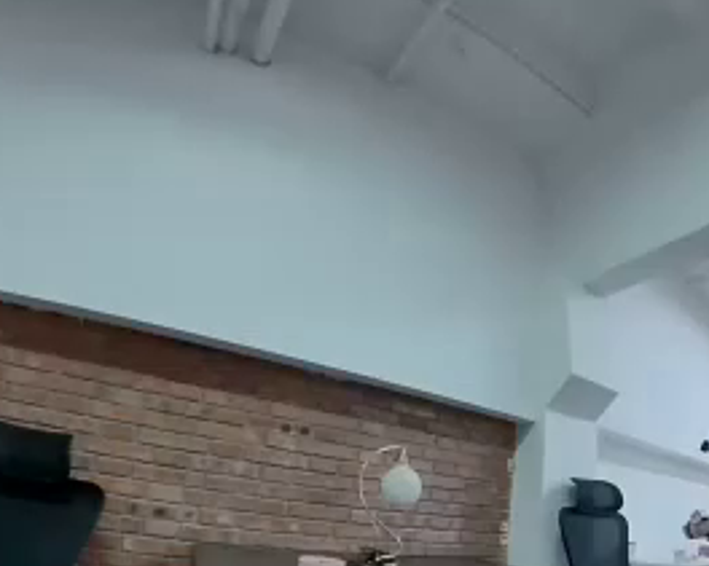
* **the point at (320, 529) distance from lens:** 127.6 centimeters
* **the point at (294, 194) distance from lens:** 171.3 centimeters
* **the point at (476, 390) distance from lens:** 166.7 centimeters
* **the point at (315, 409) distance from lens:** 148.6 centimeters
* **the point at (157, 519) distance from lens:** 109.7 centimeters
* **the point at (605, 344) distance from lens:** 184.8 centimeters
